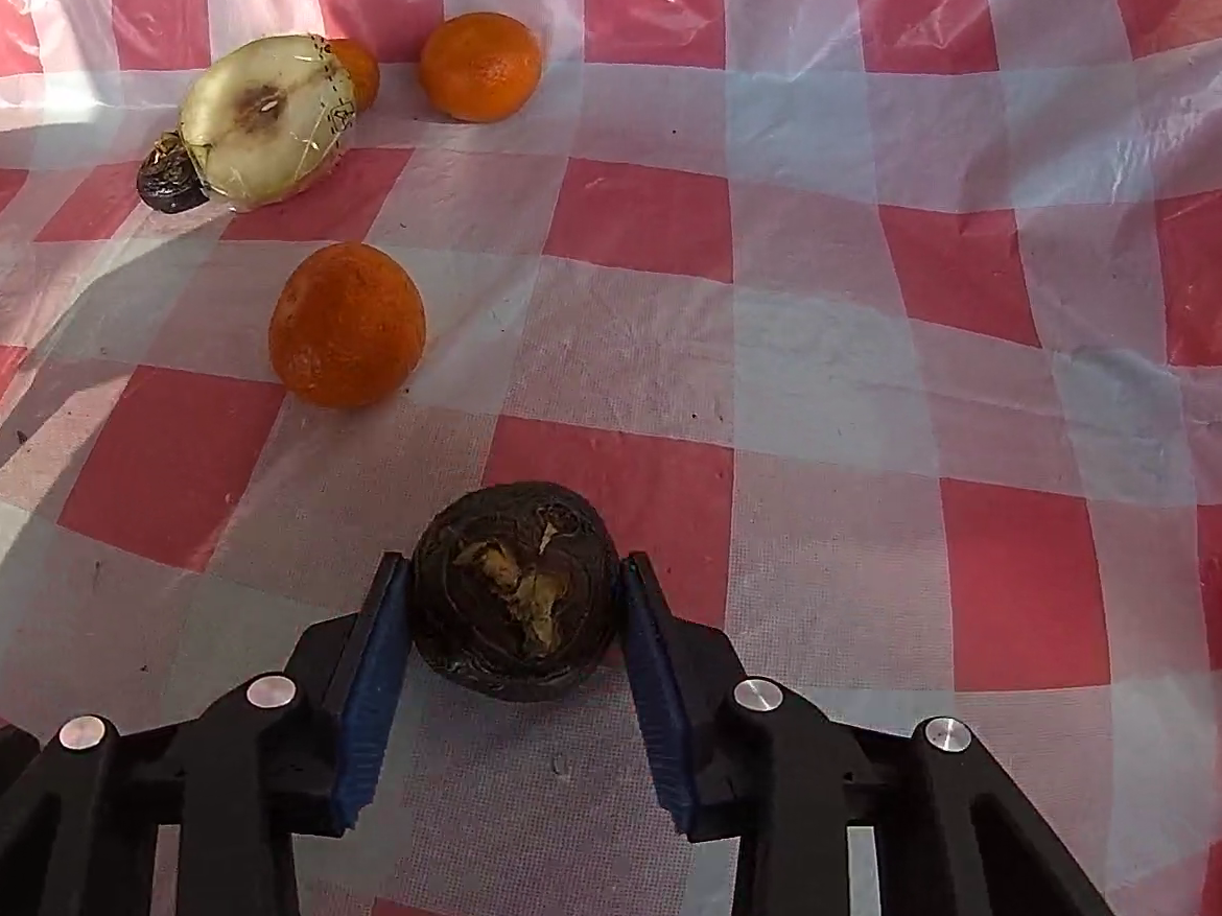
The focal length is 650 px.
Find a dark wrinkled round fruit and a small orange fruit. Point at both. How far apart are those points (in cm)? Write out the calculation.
Dark wrinkled round fruit: at (514, 567), depth ≈ 10.2 cm
Small orange fruit: at (479, 63), depth ≈ 20.7 cm
Gap across the image ≈ 15.1 cm
Depth gap = 20.7 - 10.2 = 10.5 cm
Straight-line distance = √(gap across the image² + depth gap²) = √(15.1² + 10.5²) = 18.4 cm
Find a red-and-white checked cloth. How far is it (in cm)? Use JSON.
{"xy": [903, 247], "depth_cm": 18.7}
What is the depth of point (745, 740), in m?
0.07
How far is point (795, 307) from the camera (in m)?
0.17
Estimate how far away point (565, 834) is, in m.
0.10
